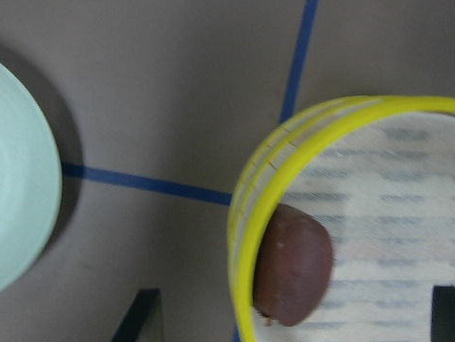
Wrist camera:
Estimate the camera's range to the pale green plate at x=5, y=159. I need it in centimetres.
33.5 cm
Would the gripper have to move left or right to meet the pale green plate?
left
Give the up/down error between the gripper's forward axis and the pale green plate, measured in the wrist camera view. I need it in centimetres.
2.4 cm up
